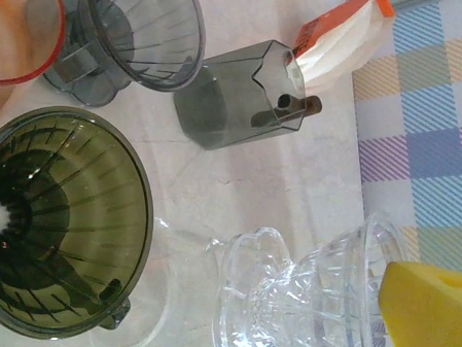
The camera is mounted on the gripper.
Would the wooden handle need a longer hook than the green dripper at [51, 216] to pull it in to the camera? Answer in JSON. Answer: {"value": "yes"}
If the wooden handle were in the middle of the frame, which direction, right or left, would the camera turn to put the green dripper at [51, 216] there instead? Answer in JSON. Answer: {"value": "left"}
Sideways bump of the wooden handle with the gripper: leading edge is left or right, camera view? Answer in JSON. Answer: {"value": "right"}
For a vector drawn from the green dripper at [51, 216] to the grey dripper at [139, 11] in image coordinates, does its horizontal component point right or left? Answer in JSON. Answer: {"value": "right"}
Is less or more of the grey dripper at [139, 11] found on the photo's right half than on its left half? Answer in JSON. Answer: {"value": "less"}
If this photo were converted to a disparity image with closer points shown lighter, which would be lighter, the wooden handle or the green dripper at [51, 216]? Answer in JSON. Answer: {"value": "the green dripper"}
